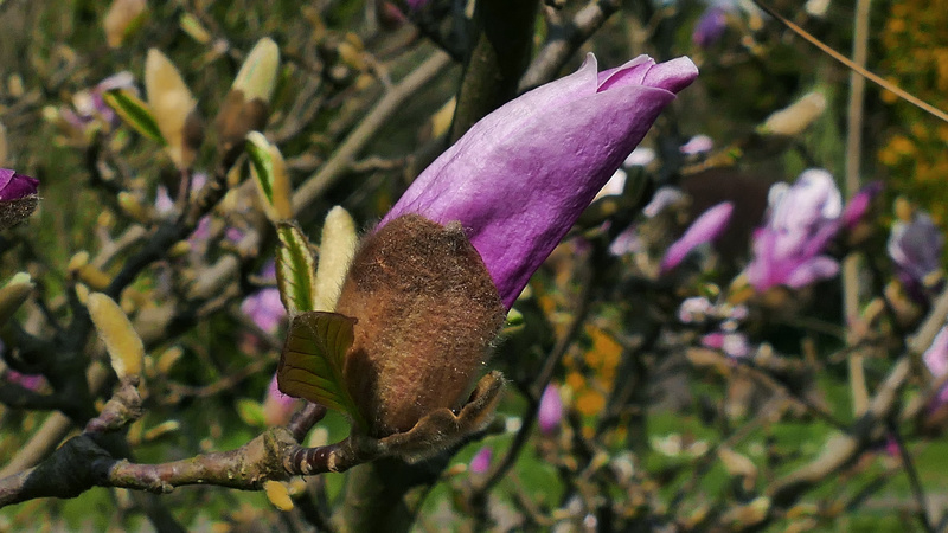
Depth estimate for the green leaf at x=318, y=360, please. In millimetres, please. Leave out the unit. 213
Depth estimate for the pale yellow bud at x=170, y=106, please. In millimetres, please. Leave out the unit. 321
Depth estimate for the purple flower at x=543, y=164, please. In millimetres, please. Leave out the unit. 211
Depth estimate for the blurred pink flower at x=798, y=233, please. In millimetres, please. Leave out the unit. 528
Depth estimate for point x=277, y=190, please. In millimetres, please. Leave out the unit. 275
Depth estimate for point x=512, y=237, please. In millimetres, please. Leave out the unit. 214
